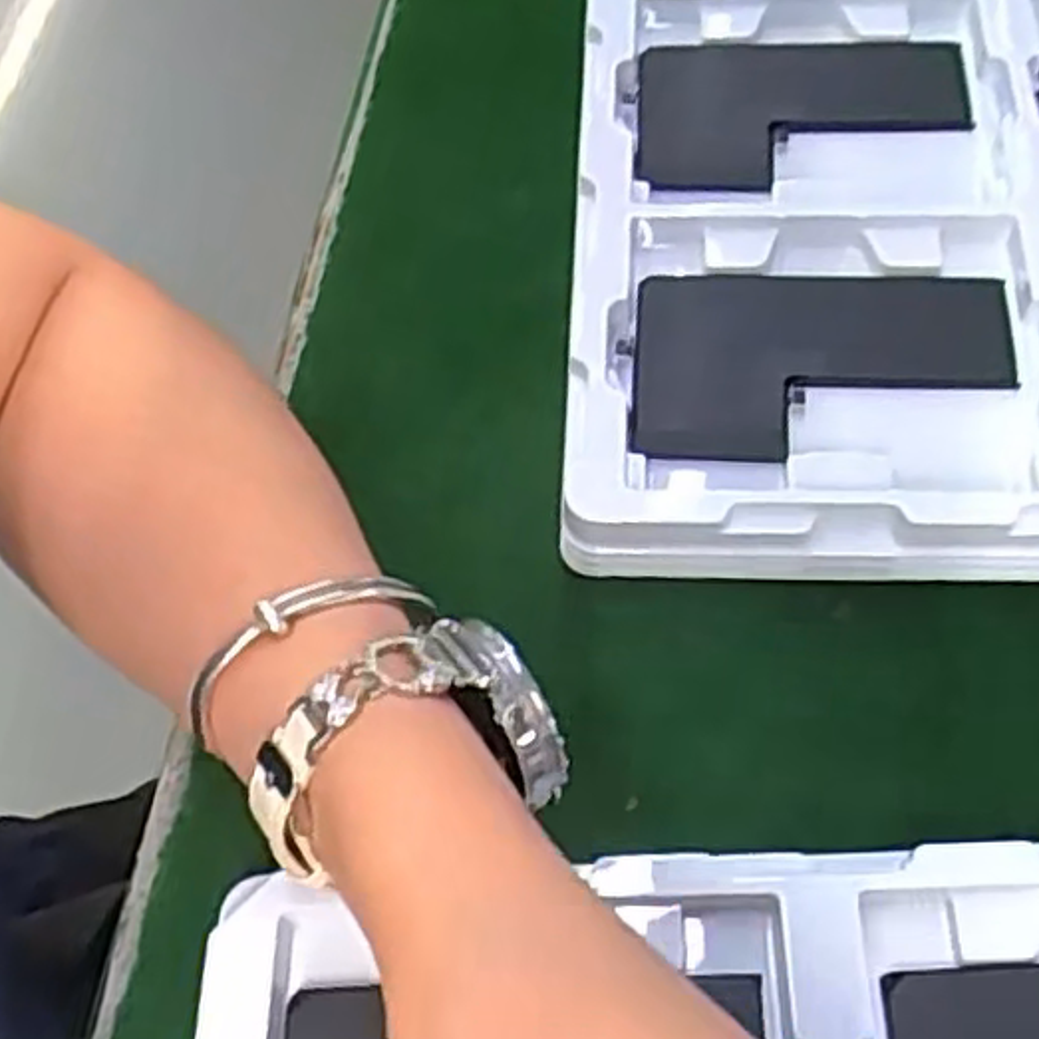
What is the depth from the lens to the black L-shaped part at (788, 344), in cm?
34.7
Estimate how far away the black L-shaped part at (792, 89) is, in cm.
39.4
